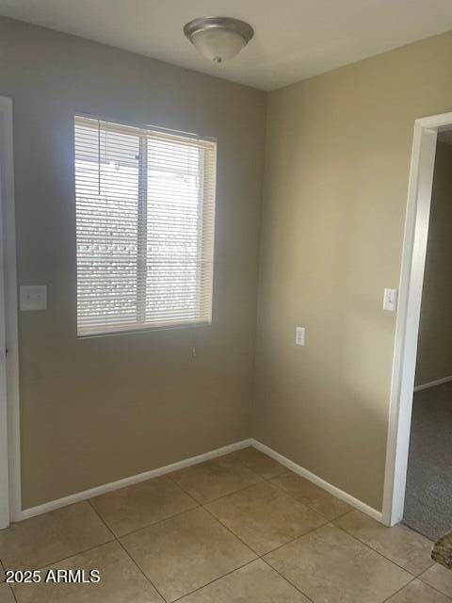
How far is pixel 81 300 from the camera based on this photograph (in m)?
2.53

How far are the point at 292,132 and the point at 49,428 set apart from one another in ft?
7.62

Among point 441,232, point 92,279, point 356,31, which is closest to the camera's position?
point 356,31

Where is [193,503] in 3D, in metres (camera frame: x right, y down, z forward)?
(-0.19, 1.20, 2.70)

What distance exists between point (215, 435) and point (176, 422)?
1.21 ft

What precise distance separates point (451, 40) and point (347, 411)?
200 centimetres

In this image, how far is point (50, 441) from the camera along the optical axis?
8.28 feet

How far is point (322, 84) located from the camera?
274 centimetres

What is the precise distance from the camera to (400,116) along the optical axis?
2.35 metres

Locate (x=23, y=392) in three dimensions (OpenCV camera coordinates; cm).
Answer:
(-107, 48, 239)

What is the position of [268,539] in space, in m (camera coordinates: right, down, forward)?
(0.23, 1.25, 2.40)

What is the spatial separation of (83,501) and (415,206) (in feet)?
8.08

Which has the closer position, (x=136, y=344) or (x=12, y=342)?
(x=12, y=342)

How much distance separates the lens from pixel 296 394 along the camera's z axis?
3.08m

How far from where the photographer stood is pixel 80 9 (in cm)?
203

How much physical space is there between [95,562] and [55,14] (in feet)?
8.43

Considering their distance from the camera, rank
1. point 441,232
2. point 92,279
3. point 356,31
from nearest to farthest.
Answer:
point 356,31
point 92,279
point 441,232

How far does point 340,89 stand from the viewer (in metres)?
2.64

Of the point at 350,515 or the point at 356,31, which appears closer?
the point at 356,31

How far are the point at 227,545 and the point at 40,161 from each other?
2.18 meters

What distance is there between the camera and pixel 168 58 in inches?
102

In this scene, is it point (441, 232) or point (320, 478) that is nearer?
point (320, 478)

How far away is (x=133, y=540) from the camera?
2350 millimetres
